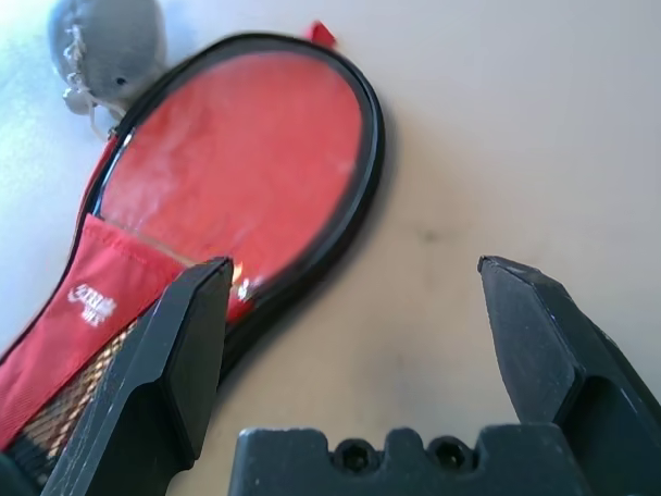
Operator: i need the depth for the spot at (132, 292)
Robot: 22.7 cm.
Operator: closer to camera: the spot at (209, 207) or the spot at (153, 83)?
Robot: The spot at (209, 207).
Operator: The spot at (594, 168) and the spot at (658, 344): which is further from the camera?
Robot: The spot at (594, 168).
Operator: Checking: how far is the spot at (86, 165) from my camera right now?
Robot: 29.7 cm.
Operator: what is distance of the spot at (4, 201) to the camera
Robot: 30.4 cm.
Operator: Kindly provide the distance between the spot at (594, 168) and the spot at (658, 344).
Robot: 8.5 cm.
